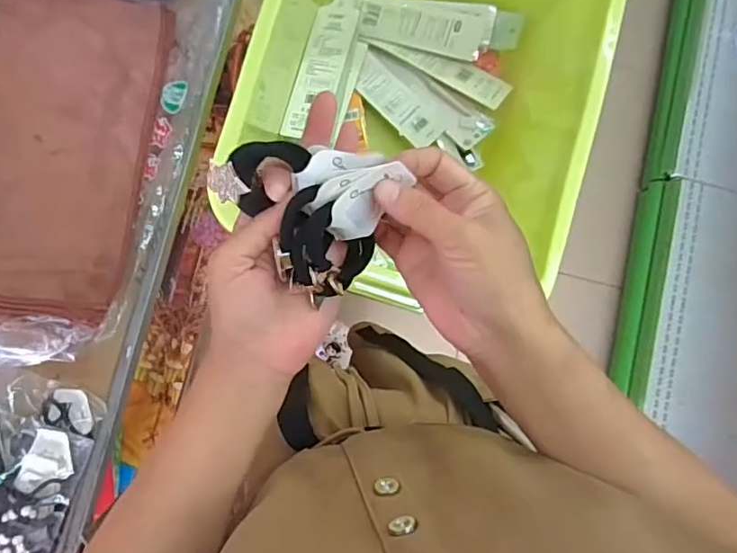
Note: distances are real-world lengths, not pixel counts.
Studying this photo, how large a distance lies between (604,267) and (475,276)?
54.22 inches

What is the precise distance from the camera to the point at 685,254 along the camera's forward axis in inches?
51.95

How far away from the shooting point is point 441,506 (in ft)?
0.826

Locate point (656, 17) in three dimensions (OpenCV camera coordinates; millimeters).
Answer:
(763, -697, 1550)

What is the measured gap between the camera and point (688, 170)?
52.97 inches

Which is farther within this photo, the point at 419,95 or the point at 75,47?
the point at 419,95

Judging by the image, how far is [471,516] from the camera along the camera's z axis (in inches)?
9.41

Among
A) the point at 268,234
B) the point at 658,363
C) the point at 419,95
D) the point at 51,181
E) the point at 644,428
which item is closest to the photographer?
the point at 268,234

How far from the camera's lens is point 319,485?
292mm

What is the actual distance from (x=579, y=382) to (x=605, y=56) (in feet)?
1.610

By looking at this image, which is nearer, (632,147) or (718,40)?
(718,40)

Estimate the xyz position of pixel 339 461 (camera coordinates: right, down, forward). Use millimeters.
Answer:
(-18, 105, 308)

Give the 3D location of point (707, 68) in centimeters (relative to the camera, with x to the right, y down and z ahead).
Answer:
(78.9, -49.0, 137.1)

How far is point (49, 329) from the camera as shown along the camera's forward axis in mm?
489

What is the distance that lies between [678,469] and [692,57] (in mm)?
1391

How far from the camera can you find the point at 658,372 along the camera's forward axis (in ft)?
4.214

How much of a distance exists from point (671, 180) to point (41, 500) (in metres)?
1.403

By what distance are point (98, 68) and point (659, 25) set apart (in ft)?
5.007

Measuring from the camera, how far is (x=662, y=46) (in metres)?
1.539

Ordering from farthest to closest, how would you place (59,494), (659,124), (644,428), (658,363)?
(659,124) > (658,363) > (59,494) > (644,428)

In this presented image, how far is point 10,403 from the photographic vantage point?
494 mm

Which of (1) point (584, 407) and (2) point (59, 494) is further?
(2) point (59, 494)

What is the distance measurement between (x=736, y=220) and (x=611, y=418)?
1.255m
